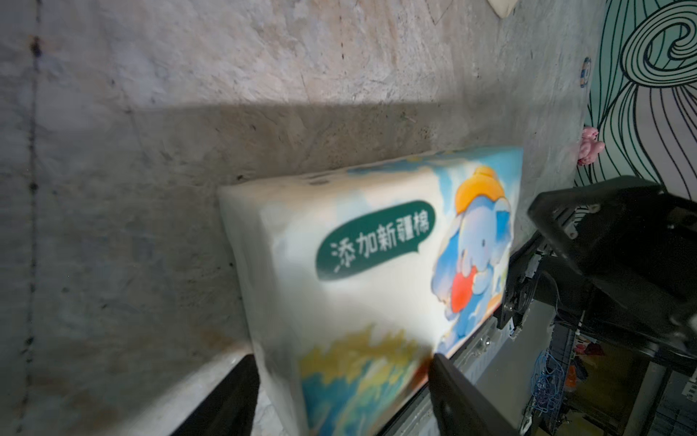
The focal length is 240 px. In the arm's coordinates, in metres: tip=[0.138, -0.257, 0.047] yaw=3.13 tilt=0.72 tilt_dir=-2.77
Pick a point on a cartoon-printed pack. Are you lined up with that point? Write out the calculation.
Cartoon-printed pack: pixel (371, 250)
Going straight down, the gripper lands at: (344, 360)
Gap right in the picture ≈ 0.000 m
Gap up in the picture ≈ 0.045 m
Picture right, in the arm's axes = (cos(yaw), sin(yaw)) = (cos(3.13), sin(3.13)) = (-1.000, 0.012)
Picture up, in the arm's axes = (-sin(yaw), cos(yaw)) = (-0.012, -1.000)
Move = gap right × picture right + gap up × picture up = 0.000 × (-1.000, 0.012) + 0.045 × (-0.012, -1.000) = (-0.001, -0.045) m
Goal = tip + move = (0.138, -0.257) + (-0.001, -0.045) = (0.137, -0.302) m
Length of the move = √((-0.001)² + (-0.045)²) = 0.045 m
Lined up (within 0.02 m)? 0.045 ≥ 0.02, so no
